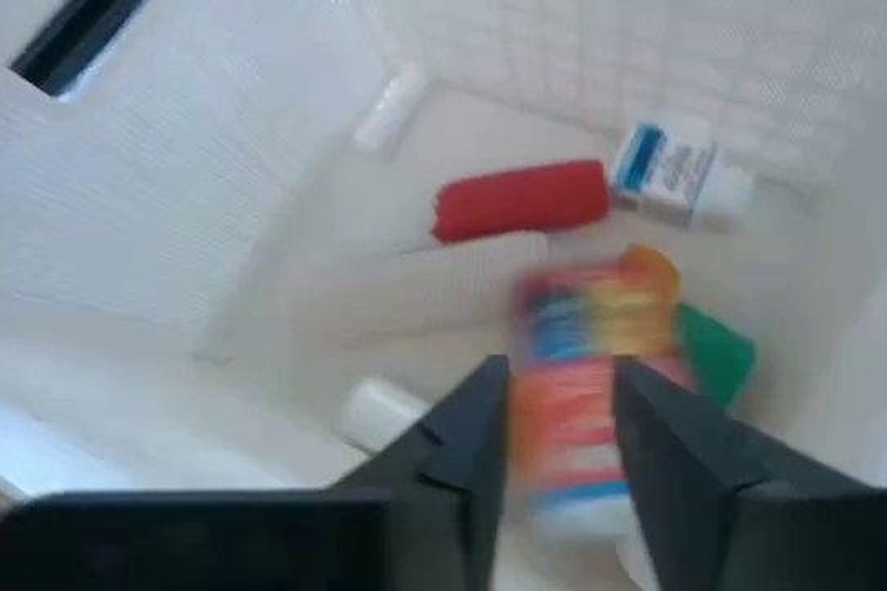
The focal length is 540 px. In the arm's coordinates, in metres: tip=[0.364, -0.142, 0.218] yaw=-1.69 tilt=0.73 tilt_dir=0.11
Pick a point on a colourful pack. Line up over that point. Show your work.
Colourful pack: at (583, 378)
Going straight down, the gripper lands at: (613, 454)
Gap right in the image: about -0.008 m
Gap up in the image: about 0.028 m
Image right, in the arm's axes = (cos(yaw), sin(yaw)) = (cos(-1.69), sin(-1.69)) = (-0.119, -0.993)
Image up, in the arm's axes = (-sin(yaw), cos(yaw)) = (0.993, -0.119)
Move = gap right * image right + gap up * image up = -0.008 * (-0.119, -0.993) + 0.028 * (0.993, -0.119) = (0.029, 0.005) m
New position = tip + move = (0.364, -0.142) + (0.029, 0.005) = (0.393, -0.137) m
Length of the move = sqrt(0.029^2 + 0.005^2) = 0.029 m
Lined up before the move (within 0.02 m)? 0.029 >= 0.02, so no
